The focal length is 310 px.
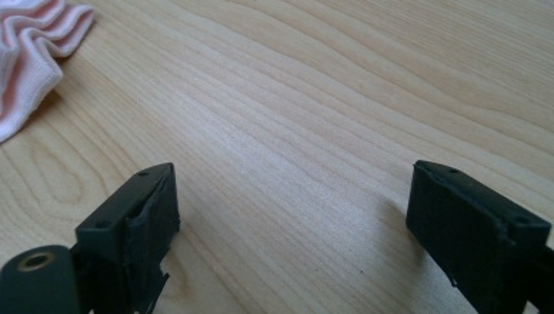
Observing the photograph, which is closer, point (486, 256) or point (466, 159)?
point (486, 256)

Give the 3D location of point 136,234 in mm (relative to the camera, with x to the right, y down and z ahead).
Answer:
(-28, 16, 61)

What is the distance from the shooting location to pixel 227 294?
9.1cm

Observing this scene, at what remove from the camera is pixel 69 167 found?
0.110 metres

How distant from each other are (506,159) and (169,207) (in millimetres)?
120

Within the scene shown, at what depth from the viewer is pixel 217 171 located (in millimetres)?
111

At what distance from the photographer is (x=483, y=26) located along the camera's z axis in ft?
0.506

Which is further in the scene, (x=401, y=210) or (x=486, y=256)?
(x=401, y=210)

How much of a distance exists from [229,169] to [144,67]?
6.5cm

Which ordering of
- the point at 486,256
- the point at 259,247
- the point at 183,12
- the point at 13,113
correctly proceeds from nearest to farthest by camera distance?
the point at 486,256
the point at 259,247
the point at 13,113
the point at 183,12

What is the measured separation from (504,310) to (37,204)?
0.441 feet

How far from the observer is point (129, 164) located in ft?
0.365

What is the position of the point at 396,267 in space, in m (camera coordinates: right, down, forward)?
(0.037, 0.034, 0.096)

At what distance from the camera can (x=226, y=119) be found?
0.123 meters

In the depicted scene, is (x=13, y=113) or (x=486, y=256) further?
(x=13, y=113)

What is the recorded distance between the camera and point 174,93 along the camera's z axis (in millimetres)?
129

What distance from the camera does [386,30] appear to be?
152 mm

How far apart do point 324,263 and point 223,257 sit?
0.104 ft

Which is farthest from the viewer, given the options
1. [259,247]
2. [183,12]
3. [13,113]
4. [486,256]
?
[183,12]

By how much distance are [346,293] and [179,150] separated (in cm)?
7.5

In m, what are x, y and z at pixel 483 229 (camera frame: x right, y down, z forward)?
(0.042, 0.015, 0.064)

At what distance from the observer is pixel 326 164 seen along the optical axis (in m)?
0.114

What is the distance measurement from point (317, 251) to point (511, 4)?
16.6cm
